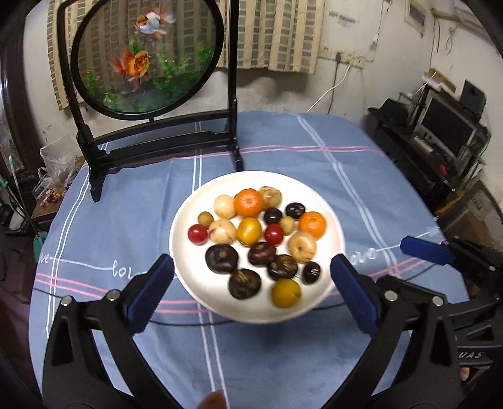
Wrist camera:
(1) I'm about to grab the red fruit near [198, 233]. How wide is it?
Solution: Around 0.03 meters
(2) what is distance of the orange near [311, 222] to the camera
Solution: Around 0.27 meters
(3) how far away is the black stand near [102, 162] from the camera in this shot
Solution: Around 0.35 meters
(4) Work out how far the red fruit near [198, 233] is from the camera's viewpoint.
Solution: Around 0.27 meters
